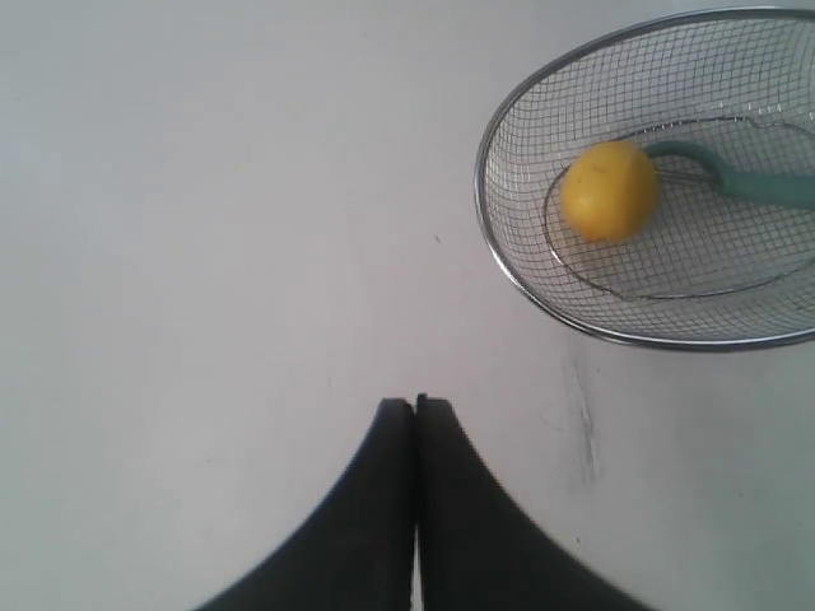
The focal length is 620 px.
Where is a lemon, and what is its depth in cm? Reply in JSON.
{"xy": [609, 194], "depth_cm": 37.0}
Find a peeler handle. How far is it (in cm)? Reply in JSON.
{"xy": [777, 190], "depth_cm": 40.4}
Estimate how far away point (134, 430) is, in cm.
40.5
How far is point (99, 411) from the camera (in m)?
0.410
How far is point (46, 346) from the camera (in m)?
0.425
